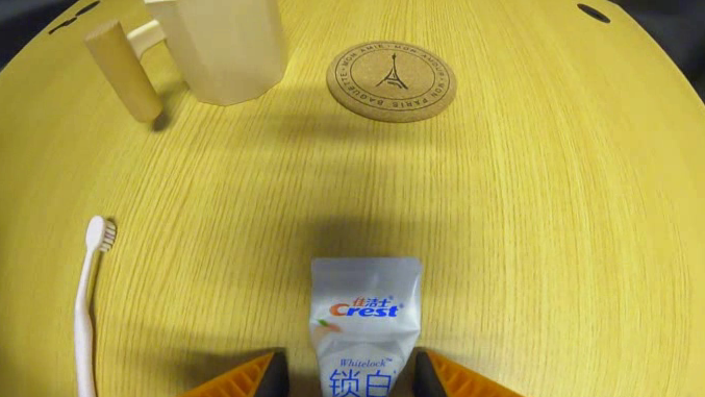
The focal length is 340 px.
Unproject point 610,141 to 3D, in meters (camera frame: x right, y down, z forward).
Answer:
(0.196, -0.053, 0.196)

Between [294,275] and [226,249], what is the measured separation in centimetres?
3.9

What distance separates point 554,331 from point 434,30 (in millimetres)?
272

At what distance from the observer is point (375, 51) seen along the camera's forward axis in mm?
233

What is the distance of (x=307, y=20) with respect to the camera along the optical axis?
262 millimetres

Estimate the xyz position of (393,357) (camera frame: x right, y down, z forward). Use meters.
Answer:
(0.016, 0.068, 0.114)

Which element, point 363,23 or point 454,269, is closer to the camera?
point 454,269

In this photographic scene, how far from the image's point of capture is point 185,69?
0.18 m

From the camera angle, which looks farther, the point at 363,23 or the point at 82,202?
the point at 363,23

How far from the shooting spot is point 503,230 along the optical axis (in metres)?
0.16

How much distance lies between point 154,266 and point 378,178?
0.441 feet

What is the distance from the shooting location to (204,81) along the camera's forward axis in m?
0.19

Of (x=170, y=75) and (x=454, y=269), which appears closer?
(x=454, y=269)

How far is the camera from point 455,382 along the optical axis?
105mm

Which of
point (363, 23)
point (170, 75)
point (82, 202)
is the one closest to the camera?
point (82, 202)

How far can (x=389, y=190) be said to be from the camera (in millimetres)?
176

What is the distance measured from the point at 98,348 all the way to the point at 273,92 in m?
0.21

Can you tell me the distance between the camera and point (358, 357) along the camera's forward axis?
0.372ft

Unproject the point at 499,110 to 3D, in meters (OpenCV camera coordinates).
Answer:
(0.099, -0.068, 0.206)

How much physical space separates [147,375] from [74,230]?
12.0 cm

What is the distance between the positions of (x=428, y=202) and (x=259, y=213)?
3.49 inches

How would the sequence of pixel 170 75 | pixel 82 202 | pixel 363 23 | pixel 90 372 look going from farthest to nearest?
pixel 363 23, pixel 170 75, pixel 82 202, pixel 90 372

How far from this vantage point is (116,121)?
210 millimetres
